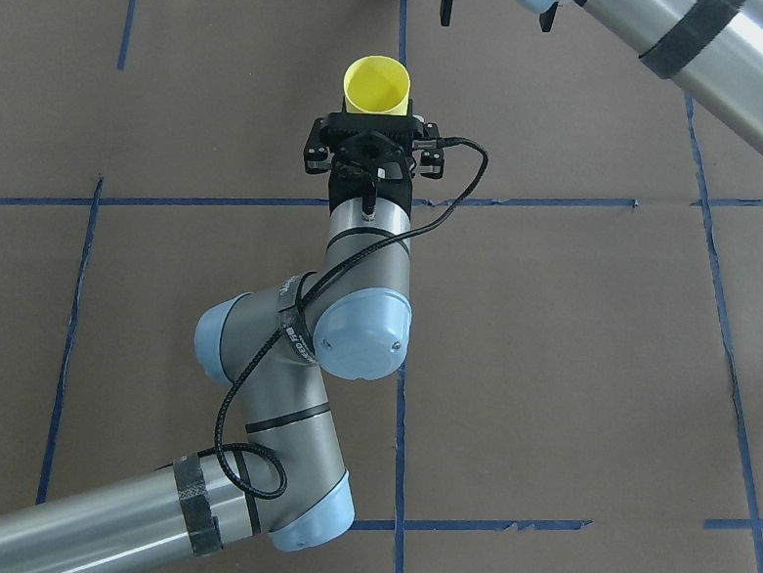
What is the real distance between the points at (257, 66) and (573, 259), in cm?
52.2
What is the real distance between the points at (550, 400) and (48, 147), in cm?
74.3
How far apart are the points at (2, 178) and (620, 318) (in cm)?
82.2
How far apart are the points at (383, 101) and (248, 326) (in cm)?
27.1
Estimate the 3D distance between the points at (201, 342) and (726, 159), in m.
0.72
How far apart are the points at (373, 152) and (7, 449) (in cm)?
56.4
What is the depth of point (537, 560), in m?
0.74
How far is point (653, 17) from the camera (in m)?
0.39
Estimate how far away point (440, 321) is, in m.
0.84
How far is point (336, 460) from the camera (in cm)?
58.9
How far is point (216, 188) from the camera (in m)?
0.90
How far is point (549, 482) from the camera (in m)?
0.77
